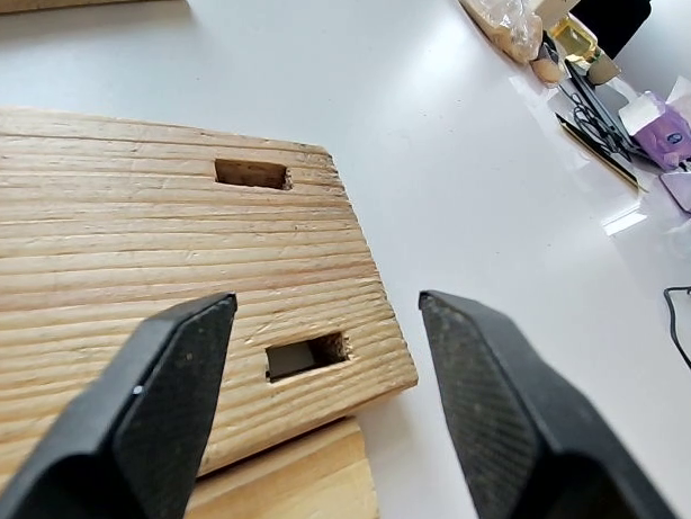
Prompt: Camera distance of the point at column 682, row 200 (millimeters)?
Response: It's roughly 673 millimeters from the lens.

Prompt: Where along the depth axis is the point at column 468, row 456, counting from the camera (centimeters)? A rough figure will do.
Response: Estimated at 7 centimeters.

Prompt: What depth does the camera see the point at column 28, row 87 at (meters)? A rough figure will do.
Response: I'd estimate 0.15 meters.

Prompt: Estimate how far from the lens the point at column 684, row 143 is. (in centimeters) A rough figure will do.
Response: Its depth is about 64 centimeters.

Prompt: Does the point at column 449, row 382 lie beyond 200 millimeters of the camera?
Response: no

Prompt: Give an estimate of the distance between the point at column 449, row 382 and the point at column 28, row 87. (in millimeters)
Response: Roughly 201 millimeters.

